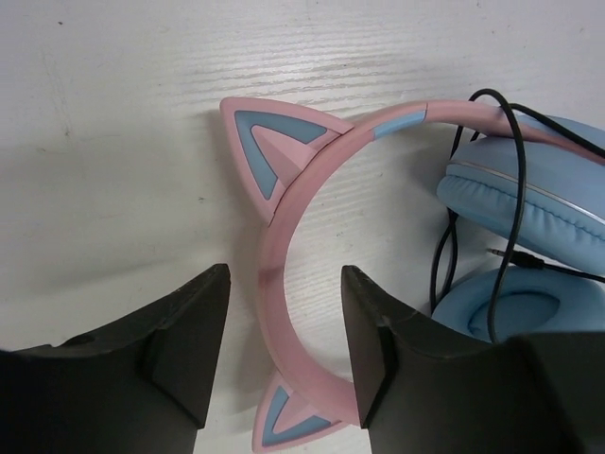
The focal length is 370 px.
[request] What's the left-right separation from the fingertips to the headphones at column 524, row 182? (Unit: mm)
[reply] Right: 94 mm.
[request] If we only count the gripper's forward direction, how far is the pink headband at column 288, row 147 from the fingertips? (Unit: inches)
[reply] Approximately 1.5 in.
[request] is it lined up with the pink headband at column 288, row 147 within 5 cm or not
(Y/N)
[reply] Y.
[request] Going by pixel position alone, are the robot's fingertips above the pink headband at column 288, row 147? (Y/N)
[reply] N.
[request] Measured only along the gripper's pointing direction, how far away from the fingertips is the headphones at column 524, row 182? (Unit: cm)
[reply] Approximately 2.6 cm.
